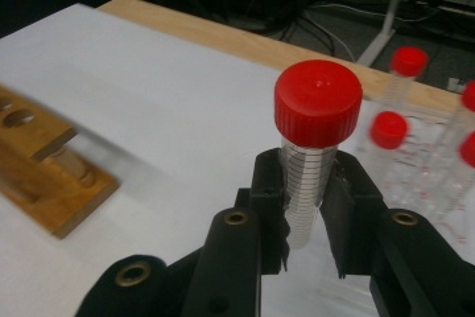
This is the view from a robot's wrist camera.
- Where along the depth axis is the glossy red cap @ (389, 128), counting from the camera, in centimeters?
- 15.7 centimeters.
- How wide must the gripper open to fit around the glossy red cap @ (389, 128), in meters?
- 0.017 meters.
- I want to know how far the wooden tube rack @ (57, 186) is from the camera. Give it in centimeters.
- 27.1 centimeters.
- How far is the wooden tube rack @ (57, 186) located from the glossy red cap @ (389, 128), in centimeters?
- 29.6 centimeters.
